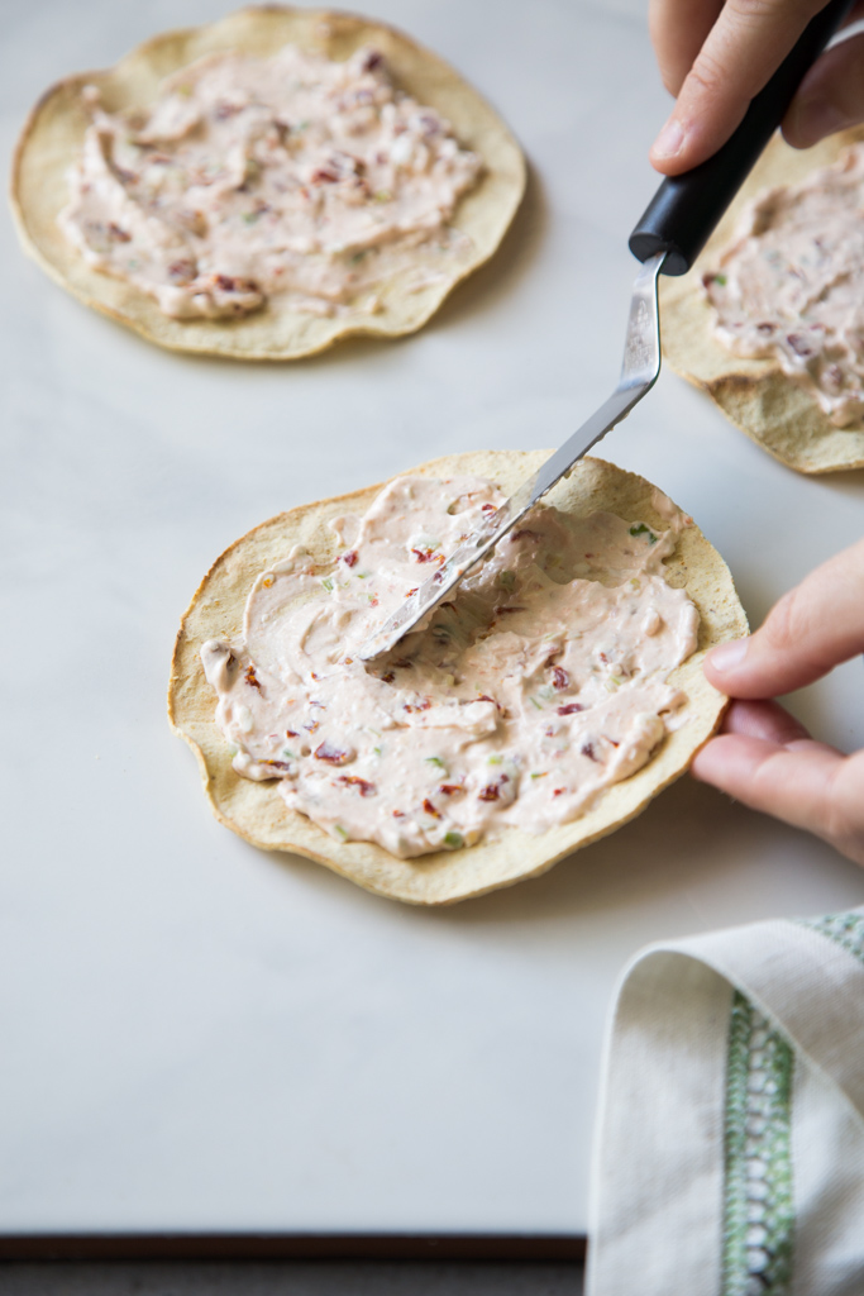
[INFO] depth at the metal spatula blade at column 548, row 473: 16.0 inches
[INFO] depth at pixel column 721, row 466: 18.3 inches
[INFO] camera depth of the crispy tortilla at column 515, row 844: 14.9 inches
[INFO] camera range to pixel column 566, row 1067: 14.4 inches
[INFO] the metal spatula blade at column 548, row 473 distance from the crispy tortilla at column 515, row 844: 3.5 inches
